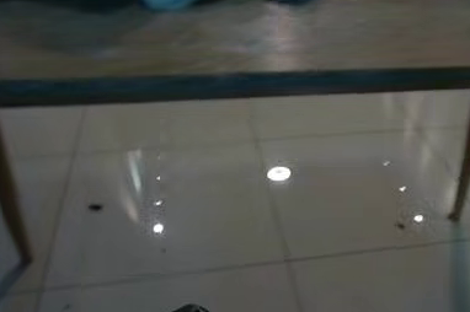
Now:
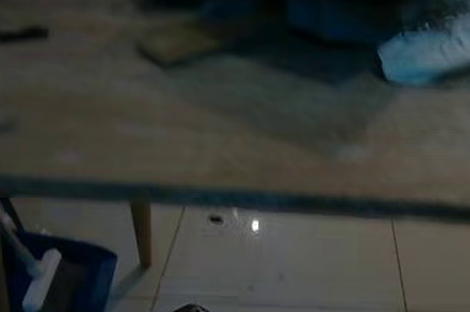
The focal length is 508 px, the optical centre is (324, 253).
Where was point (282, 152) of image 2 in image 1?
[62, 60]
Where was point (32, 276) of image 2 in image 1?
out of view
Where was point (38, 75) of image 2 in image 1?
out of view
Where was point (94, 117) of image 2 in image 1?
out of view
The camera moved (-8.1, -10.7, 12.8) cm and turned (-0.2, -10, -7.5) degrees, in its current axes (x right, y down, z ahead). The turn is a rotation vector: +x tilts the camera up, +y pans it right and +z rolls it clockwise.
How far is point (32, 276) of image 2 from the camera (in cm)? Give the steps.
In image 1: out of view, so can't triangulate
Depth by eye ≈ 100.4 cm
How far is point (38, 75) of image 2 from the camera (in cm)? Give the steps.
In image 1: out of view, so can't triangulate
Depth by eye ≈ 31.0 cm
